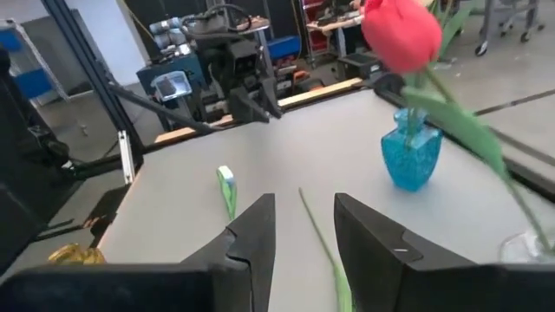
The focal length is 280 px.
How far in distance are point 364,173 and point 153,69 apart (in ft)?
8.101

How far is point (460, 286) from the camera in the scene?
4.3 cm

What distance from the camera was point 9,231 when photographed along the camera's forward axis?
1.960m

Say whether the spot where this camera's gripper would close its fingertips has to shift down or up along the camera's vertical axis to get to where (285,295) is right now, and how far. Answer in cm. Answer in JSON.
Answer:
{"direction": "down", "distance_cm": 15.5}

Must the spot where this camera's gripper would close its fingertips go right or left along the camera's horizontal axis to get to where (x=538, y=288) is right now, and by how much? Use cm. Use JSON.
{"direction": "right", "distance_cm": 2.2}

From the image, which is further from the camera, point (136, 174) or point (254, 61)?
point (136, 174)

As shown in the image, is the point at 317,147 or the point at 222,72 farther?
the point at 317,147

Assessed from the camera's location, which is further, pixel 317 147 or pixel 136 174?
pixel 136 174

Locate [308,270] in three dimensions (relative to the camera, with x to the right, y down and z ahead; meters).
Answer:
(0.039, 0.152, 0.374)

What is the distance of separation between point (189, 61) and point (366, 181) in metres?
2.420

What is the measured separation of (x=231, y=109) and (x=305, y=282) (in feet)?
0.969

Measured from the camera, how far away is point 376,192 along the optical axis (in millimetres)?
469

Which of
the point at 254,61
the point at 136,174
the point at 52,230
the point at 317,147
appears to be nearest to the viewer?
the point at 254,61

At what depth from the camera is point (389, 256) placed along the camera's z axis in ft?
0.207

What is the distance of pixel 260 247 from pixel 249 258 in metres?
0.011

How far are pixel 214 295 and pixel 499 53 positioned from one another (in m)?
3.977

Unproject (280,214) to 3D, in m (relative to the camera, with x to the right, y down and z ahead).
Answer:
(0.003, 0.098, 0.483)

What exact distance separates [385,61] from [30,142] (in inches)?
36.54

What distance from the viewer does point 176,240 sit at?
49.1cm

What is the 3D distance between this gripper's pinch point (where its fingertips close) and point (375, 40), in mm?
103

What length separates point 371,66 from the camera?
2.217 metres

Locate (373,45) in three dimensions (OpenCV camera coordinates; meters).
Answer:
(0.053, -0.063, 0.157)

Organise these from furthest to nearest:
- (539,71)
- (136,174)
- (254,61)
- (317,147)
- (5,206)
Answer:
(539,71) → (5,206) → (136,174) → (317,147) → (254,61)

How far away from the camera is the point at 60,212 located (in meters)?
2.374

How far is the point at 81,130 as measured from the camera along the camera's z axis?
4037 mm

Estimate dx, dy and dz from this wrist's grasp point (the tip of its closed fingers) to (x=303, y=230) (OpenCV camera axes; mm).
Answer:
(28, 95, 330)

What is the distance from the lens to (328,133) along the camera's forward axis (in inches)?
26.84
